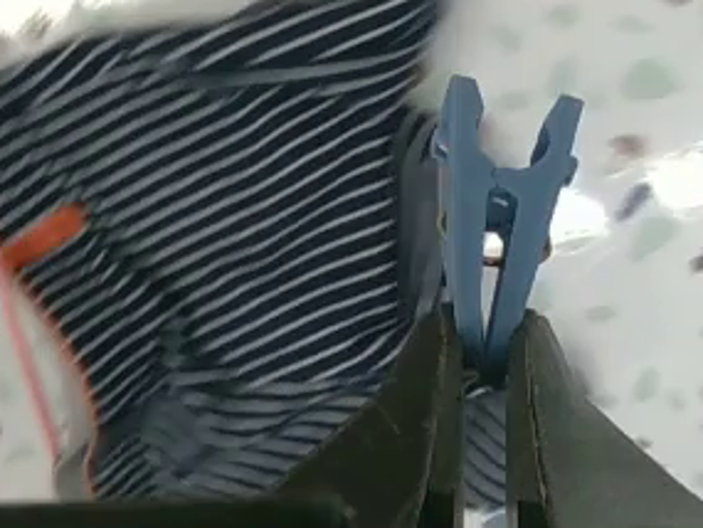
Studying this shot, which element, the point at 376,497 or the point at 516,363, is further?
the point at 516,363

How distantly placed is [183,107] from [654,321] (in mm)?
183

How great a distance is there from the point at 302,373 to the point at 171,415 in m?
0.059

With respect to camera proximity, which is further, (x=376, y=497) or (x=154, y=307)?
(x=154, y=307)

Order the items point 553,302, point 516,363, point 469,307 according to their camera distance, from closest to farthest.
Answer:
1. point 516,363
2. point 469,307
3. point 553,302

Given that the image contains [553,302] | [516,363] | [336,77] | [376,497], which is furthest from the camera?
[553,302]

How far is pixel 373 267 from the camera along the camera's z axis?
313mm

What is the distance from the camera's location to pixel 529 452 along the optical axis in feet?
0.299

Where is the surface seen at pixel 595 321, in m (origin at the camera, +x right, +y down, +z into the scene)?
(0.090, 0.021, 0.350)

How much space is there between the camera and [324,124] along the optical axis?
317mm

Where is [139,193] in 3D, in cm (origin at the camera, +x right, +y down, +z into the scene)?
(-7.4, -2.5, 35.6)

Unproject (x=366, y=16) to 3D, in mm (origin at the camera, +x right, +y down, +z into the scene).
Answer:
(5, -75, 292)

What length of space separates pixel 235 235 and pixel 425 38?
0.096 meters

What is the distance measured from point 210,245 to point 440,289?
0.287ft

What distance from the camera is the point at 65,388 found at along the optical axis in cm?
39.6

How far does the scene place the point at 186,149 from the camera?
0.345 meters

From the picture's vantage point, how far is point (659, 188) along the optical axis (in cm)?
33.0

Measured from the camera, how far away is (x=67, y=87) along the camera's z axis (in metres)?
0.348

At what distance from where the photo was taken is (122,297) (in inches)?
14.19

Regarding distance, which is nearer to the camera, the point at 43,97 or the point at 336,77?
the point at 336,77

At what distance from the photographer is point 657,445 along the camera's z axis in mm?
362

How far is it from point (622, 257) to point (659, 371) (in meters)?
0.047
